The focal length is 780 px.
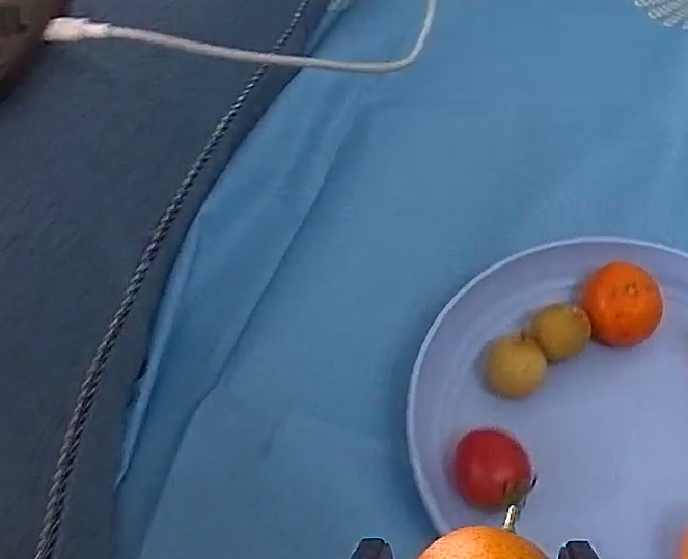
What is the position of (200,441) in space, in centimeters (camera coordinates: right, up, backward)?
(-6.3, -6.8, -32.5)

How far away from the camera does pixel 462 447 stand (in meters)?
0.294

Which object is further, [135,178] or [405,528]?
[135,178]

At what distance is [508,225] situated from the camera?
1.273 feet

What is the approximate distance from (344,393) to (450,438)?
0.171ft

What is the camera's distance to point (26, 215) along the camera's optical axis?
0.262 m

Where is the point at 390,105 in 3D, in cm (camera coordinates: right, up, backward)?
(2.6, 10.4, -45.2)

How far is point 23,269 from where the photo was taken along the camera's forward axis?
26.1cm

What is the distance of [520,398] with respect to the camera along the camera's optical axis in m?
0.324

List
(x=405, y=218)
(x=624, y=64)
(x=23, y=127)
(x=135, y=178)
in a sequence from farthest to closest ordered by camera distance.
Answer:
(x=624, y=64) > (x=405, y=218) > (x=135, y=178) > (x=23, y=127)

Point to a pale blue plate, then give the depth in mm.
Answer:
(606, 488), 298 mm

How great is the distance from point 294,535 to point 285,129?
23.1 cm

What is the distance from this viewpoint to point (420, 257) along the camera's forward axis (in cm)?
38.0

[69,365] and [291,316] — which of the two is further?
[291,316]

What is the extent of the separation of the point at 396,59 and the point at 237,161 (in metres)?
0.132

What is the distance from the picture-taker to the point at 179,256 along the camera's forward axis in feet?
1.241

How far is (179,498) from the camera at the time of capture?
0.311 metres

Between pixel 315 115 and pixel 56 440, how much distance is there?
24.3 cm
